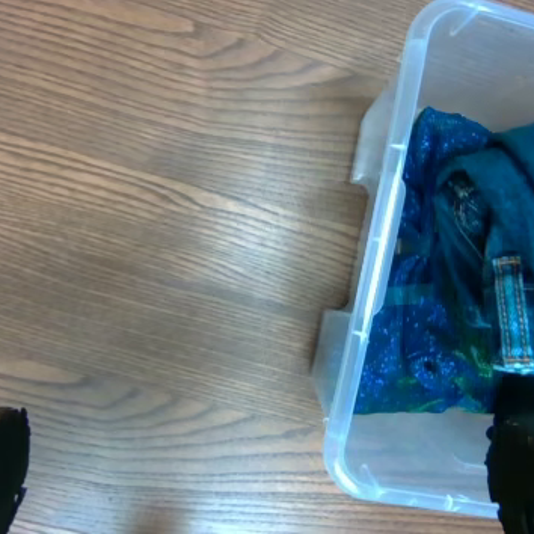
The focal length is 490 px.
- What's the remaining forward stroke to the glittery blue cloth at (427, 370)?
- 0.194 m
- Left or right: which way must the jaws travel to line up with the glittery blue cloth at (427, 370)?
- Right
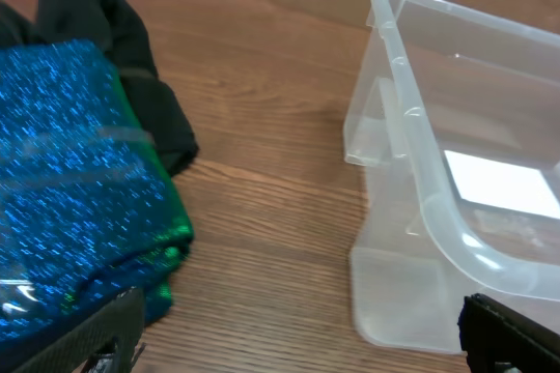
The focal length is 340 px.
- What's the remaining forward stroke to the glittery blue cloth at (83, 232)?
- 0.074 m
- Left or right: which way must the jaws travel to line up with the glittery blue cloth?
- Left
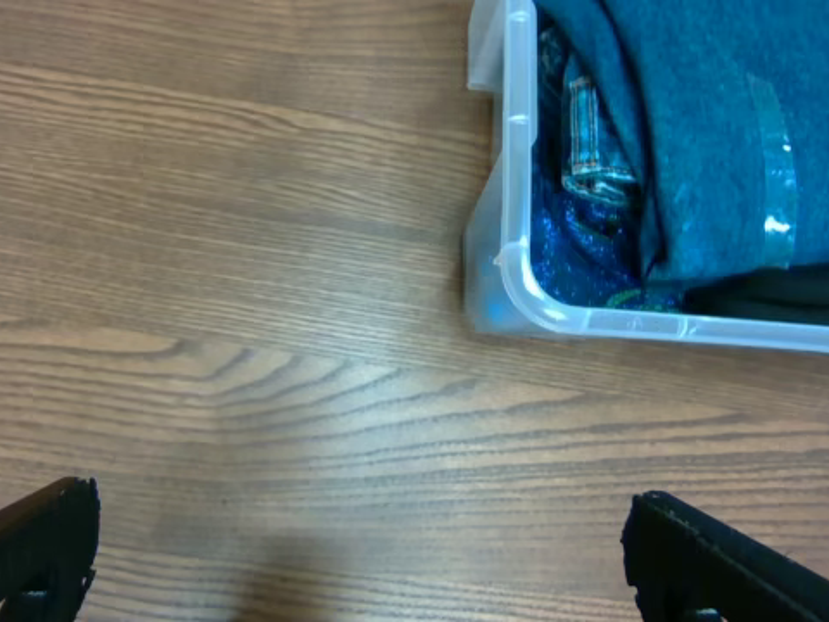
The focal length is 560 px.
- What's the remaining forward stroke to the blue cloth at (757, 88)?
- 0.204 m
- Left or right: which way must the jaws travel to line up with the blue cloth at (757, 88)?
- Right
